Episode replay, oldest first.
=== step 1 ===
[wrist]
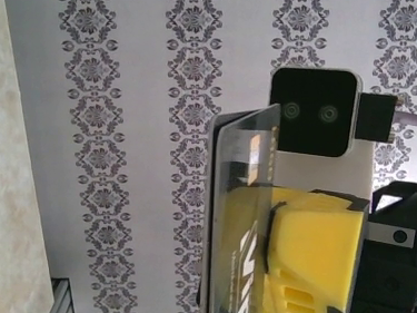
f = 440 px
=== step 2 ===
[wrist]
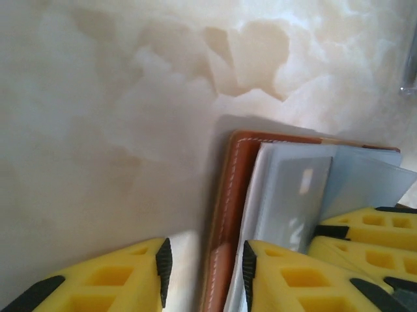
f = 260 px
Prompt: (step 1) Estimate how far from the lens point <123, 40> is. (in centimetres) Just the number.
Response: 57.1

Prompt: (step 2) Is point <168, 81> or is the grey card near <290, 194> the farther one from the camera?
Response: grey card near <290, 194>

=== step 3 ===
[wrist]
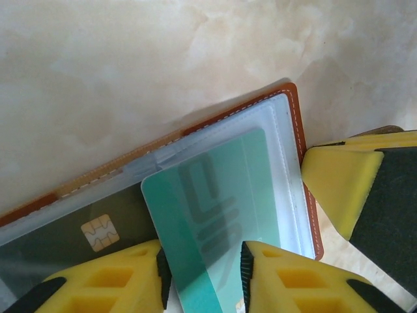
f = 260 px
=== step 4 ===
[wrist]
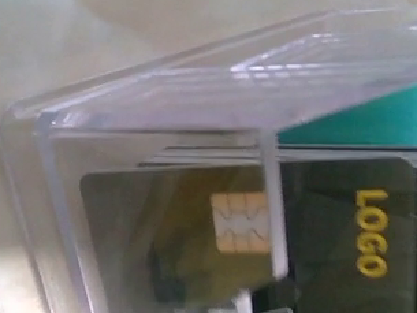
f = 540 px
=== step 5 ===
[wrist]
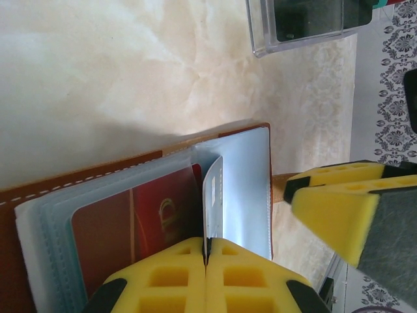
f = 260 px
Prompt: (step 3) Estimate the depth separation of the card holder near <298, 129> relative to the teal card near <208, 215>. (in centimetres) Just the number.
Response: 2.8

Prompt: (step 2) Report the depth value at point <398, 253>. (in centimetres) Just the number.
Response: 10.7

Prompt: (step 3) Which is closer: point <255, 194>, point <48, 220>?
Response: point <48, 220>

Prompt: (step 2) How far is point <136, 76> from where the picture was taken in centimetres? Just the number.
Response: 7.0

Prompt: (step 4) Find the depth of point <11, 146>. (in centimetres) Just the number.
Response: 9.3

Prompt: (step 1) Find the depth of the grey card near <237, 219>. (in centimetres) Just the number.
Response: 10.0

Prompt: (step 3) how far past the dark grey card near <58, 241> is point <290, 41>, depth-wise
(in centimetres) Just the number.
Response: 3.3

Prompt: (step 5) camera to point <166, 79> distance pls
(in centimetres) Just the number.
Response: 10.1

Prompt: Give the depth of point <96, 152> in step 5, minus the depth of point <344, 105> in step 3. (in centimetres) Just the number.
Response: -5.9

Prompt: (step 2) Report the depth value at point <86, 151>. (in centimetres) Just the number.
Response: 6.9

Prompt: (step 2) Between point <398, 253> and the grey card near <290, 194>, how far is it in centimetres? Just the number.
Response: 5.2

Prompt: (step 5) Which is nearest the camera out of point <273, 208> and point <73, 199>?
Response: point <73, 199>

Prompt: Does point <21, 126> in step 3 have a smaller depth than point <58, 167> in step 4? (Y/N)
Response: Y

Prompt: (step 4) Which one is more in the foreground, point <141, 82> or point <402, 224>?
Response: point <402, 224>

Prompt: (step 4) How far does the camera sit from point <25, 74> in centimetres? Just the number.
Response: 9.4

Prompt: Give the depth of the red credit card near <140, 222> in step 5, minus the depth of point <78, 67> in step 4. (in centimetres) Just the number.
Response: -2.1

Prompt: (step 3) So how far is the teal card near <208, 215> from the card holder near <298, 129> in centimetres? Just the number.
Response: 6.2

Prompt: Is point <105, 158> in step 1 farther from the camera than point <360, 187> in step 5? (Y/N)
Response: Y

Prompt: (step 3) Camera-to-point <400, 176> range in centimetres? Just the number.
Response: 8.4

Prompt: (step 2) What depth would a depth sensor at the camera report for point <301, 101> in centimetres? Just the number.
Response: 11.3

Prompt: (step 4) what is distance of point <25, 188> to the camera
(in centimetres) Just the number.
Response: 9.6

